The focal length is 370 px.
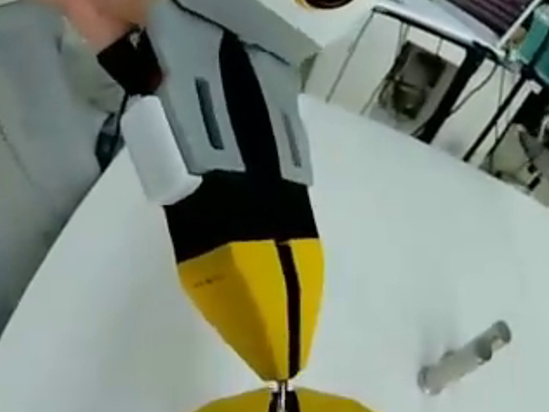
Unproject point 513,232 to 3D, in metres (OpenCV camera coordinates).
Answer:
(0.342, 0.032, 0.447)

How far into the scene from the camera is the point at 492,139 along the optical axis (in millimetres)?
1903

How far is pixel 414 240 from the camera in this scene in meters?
0.359

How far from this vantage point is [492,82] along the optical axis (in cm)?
168.2

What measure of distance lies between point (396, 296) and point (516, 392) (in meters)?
0.162

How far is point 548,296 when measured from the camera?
375mm

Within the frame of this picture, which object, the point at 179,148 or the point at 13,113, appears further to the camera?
the point at 13,113

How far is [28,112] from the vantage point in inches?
9.06

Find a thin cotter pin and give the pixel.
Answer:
[280, 398]

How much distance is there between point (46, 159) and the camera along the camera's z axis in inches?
9.89

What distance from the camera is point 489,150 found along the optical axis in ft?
6.387

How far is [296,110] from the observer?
154mm

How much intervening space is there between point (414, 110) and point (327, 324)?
7.680 feet

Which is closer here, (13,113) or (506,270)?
(13,113)

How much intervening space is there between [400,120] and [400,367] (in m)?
2.286

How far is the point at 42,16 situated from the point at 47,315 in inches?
9.11

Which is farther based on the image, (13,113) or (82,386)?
(13,113)

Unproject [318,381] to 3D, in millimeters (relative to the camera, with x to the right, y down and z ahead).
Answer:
(31, 118, 227)
